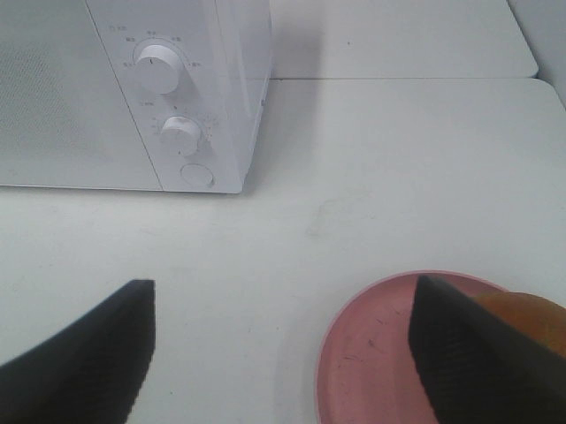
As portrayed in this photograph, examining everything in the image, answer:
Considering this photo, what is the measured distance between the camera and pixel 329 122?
589mm

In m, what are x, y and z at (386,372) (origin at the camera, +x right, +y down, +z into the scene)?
(0.086, 0.147, 0.369)

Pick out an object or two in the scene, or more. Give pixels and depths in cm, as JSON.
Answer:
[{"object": "burger", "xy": [530, 320], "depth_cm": 28.8}]

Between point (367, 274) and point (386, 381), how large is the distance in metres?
0.10

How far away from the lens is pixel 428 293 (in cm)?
10.8

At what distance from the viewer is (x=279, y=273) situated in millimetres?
440

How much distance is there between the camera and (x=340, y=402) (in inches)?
14.04

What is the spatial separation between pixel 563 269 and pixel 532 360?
416 mm

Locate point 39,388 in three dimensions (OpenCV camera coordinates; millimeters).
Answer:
(-37, 30, 69)

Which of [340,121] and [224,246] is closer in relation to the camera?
[224,246]

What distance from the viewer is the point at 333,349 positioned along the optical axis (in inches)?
15.12

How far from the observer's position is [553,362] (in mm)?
77

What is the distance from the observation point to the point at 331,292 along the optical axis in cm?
42.2

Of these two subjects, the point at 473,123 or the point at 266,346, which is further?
the point at 473,123

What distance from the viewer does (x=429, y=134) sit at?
0.56 m

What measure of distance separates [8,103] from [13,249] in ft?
0.53

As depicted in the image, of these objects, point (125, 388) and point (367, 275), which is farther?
point (367, 275)

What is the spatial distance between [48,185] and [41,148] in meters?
0.06
